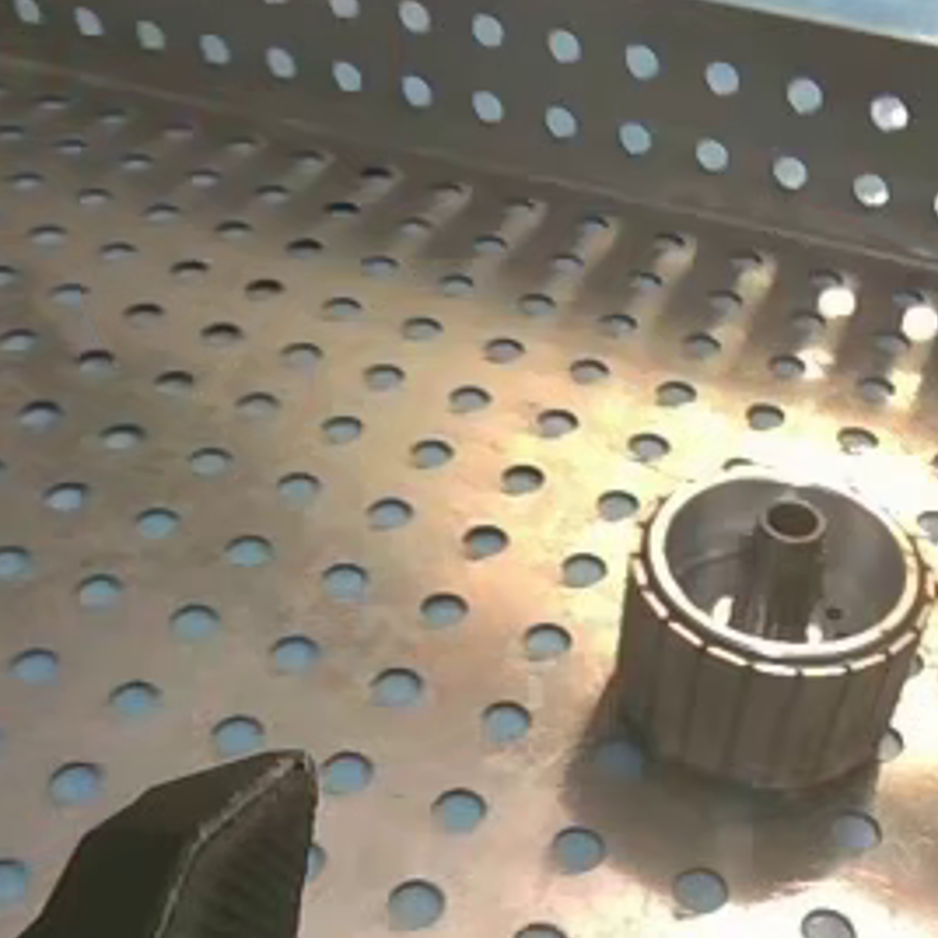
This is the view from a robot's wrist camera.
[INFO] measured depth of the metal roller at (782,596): 16.9 centimetres
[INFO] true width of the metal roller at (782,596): 3.4 centimetres
